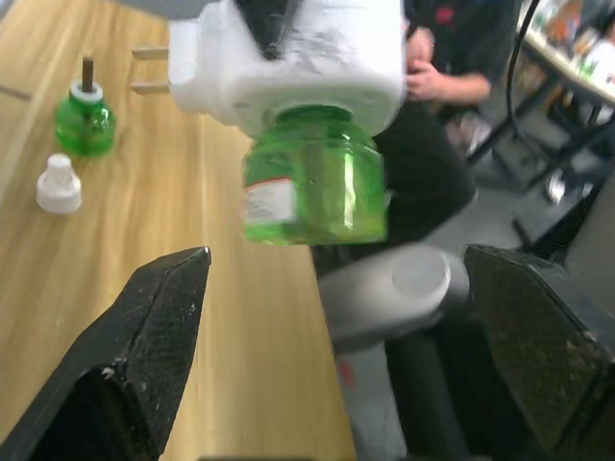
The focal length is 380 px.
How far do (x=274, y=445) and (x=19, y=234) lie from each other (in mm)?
215

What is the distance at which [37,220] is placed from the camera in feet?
0.855

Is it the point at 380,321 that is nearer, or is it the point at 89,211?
the point at 89,211

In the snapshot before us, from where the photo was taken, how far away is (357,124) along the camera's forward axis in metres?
0.116

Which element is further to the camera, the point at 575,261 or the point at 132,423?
the point at 575,261

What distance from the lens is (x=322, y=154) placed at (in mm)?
102

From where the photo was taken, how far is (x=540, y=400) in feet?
0.226

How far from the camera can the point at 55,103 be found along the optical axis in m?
0.336

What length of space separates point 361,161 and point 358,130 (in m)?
0.011

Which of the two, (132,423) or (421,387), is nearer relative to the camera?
(132,423)

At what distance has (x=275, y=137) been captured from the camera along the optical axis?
0.105m

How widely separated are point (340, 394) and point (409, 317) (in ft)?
0.515

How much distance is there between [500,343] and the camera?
0.080 meters

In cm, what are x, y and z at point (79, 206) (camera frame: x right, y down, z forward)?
(-16.9, -1.6, 28.0)

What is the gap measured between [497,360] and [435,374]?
14.59 inches

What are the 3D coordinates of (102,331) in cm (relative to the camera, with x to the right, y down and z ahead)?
(-3.4, 1.7, 6.2)

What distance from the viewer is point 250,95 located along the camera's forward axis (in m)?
0.101
